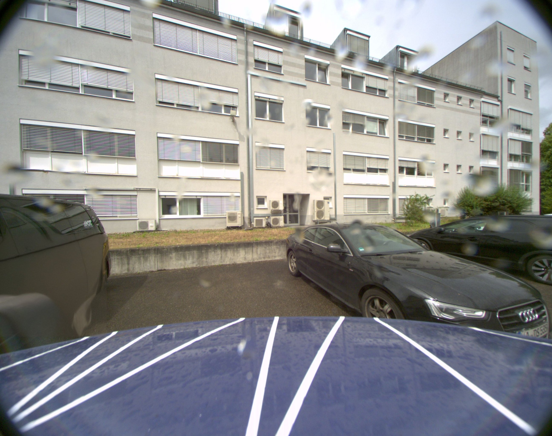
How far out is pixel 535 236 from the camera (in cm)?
426

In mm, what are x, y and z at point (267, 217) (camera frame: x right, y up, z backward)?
(-613, 172, -11892)

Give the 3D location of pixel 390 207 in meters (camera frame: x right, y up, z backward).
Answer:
(8.81, 0.98, -15.12)

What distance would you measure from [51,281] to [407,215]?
1304 cm

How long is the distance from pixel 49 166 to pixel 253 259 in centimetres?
1071

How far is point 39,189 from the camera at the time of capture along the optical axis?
868 cm

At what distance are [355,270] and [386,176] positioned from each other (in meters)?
14.9

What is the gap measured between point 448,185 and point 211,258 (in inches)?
821

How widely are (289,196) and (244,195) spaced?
3.93 m

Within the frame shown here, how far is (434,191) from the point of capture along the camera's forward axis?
54.3ft

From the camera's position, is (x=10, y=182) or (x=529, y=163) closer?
(x=10, y=182)

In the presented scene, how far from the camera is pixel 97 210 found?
30.9 ft

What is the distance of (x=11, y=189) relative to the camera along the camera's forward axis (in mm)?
8347

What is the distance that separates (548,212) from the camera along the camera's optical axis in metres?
18.4

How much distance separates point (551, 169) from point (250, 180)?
4086 cm

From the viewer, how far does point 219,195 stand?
11.1 m

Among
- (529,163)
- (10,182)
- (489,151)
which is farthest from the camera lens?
(529,163)

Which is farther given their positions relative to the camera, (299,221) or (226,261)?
(299,221)

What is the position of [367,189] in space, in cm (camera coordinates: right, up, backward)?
(664, 227, -1429)

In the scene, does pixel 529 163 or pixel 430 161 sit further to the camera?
pixel 529 163

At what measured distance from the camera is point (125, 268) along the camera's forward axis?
5144 mm

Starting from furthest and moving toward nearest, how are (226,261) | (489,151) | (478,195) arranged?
(489,151)
(478,195)
(226,261)

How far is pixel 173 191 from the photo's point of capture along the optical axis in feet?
34.0
